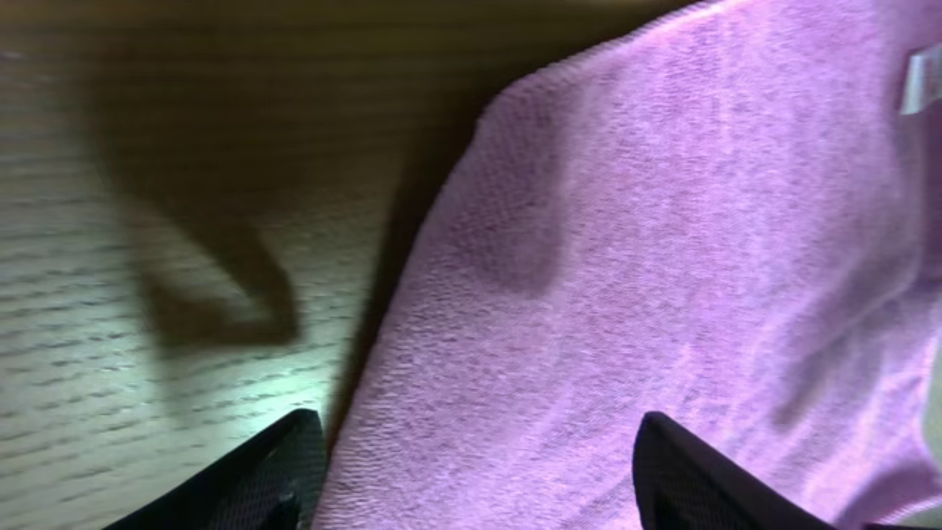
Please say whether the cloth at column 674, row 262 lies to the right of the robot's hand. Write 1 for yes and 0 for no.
1
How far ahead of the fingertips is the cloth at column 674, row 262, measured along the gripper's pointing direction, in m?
Approximately 0.07 meters.
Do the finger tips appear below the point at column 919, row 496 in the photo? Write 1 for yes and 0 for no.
0.
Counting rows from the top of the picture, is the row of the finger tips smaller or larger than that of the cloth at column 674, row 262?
Larger.
